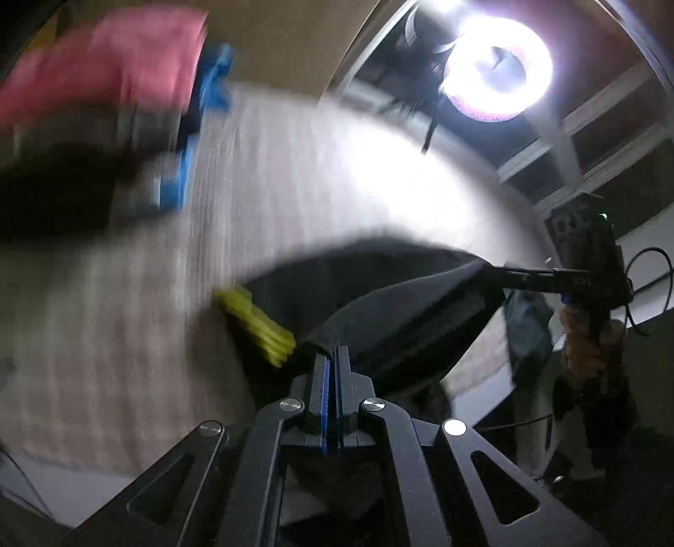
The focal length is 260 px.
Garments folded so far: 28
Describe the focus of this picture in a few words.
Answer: Somewhat blurry, especially toward the left.
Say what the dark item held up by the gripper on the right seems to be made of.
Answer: It seems to be made of soft, dark fabric.
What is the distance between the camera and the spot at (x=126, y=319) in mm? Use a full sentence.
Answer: Seen from the camera, the spot at (x=126, y=319) lies at a depth of 169 mm.
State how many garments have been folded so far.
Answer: 28 garments
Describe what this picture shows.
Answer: A wrist or gripper camera looks down at a pale, faintly checked surface where a dark cloth with a yellow-green patch is being pulled up by another gripper on the right, with a pink and dark pile at the upper left and a bright ring light above.
